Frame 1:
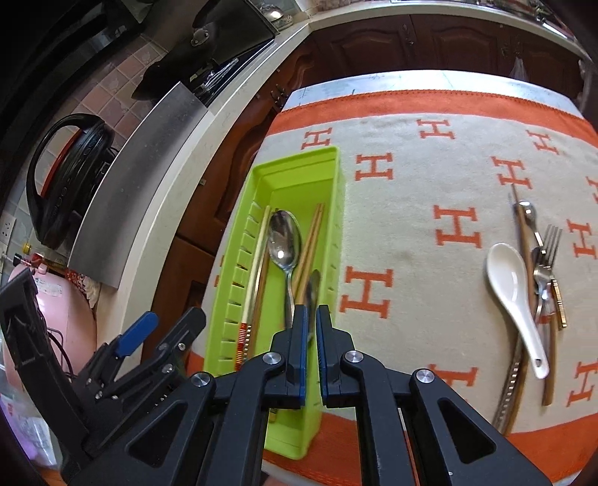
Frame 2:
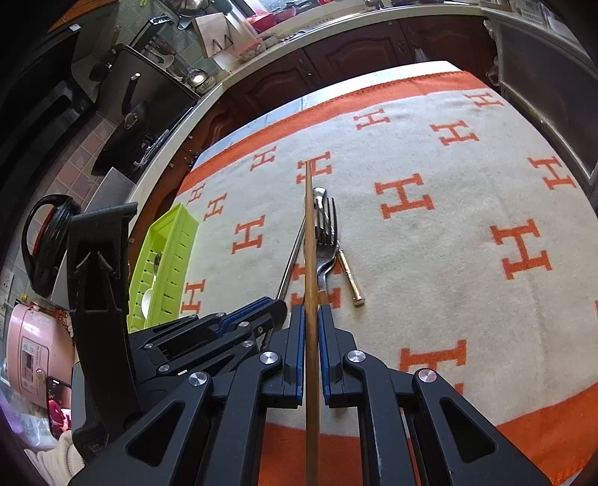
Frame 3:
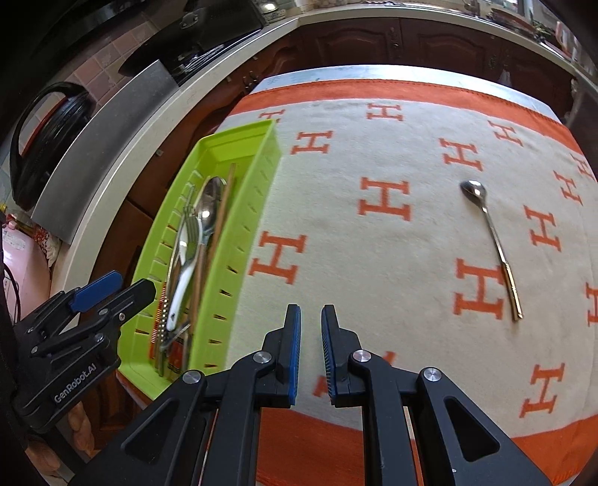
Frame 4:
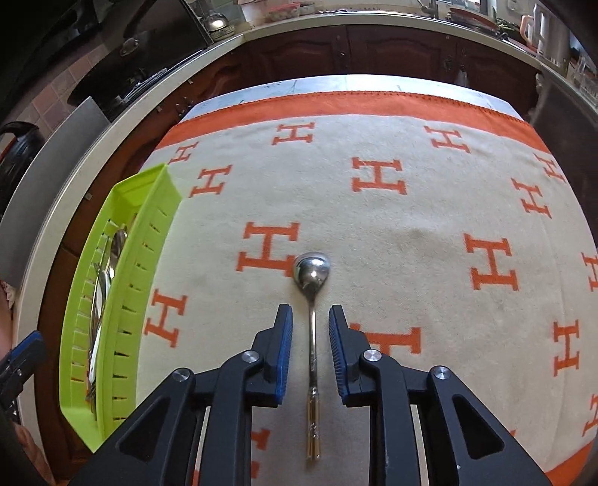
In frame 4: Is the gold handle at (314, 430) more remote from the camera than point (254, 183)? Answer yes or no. No
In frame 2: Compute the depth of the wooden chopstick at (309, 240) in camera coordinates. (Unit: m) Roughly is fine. 0.15
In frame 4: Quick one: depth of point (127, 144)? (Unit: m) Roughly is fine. 0.29
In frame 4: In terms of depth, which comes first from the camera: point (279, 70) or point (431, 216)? point (431, 216)
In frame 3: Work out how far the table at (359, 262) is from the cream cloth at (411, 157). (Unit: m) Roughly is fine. 0.13
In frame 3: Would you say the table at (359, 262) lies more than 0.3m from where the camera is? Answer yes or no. No
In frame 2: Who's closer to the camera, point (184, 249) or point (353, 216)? point (353, 216)
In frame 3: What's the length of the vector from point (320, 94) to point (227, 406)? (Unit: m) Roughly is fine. 0.40
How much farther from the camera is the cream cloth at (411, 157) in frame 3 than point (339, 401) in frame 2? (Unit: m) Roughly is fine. 0.14
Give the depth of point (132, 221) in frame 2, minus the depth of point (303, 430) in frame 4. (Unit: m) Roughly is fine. 0.28
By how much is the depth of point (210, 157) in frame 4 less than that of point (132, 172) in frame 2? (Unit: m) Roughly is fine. 0.24
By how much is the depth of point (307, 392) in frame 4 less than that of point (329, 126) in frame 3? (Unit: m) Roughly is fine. 0.14
